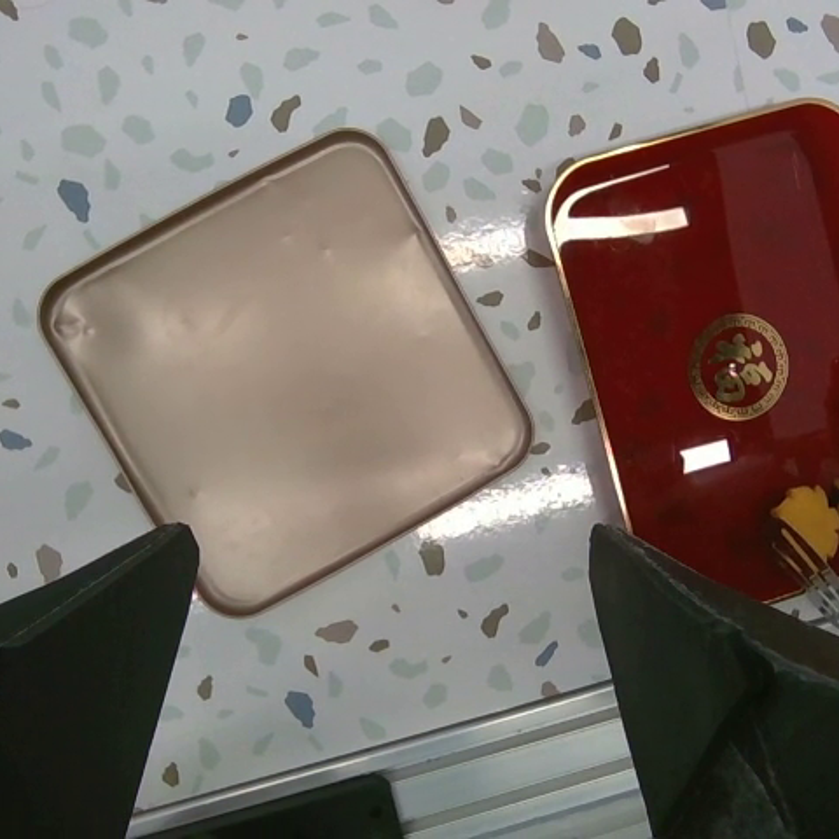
Q1. With the gripper opened to 31 cm, will the tan square lid @ (285,371) fit between the fingers?
A1. Yes.

Q2. Please report the distance between the lens and the red tray @ (724,243).
A2. 34.9 cm.

